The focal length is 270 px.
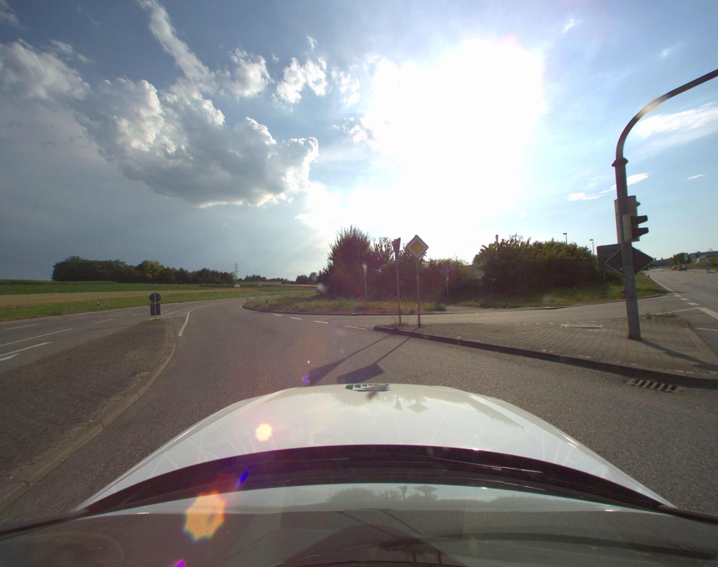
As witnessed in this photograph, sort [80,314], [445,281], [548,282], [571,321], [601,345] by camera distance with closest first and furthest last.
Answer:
[601,345]
[571,321]
[445,281]
[548,282]
[80,314]

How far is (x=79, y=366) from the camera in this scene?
5726 mm

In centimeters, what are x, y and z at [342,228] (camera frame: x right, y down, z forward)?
(-281, -690, 3529)

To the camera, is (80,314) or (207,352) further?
(80,314)

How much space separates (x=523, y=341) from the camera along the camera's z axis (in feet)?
20.5

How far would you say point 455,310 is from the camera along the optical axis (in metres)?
16.4

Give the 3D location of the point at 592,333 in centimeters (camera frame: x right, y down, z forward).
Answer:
(606, 136, 714)

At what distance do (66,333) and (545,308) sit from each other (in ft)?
82.0

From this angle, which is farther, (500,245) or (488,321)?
(500,245)

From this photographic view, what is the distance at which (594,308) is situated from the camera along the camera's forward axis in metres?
13.3

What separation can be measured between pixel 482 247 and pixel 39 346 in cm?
2717

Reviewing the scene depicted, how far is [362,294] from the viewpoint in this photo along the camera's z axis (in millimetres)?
29645

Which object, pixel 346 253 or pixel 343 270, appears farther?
pixel 346 253

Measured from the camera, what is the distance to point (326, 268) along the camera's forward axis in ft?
118

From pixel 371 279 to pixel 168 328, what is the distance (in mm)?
18109

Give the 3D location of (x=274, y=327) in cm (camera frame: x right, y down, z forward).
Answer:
(-390, 198, 1177)

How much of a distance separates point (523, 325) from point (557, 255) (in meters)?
19.3

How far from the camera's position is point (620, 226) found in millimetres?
6521

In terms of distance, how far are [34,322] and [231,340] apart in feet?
82.0

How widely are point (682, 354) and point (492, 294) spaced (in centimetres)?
1889

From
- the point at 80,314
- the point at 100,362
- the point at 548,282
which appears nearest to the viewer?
the point at 100,362

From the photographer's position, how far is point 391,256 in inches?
1267

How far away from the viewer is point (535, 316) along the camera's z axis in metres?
11.4
